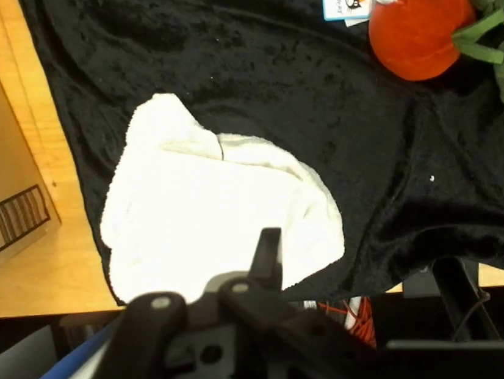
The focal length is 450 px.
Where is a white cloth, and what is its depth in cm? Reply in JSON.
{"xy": [207, 186], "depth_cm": 37.4}
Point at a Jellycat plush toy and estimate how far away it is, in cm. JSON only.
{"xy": [424, 29], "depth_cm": 32.3}
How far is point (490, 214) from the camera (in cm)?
43.6
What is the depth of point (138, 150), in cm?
40.3
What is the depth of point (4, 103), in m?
0.419
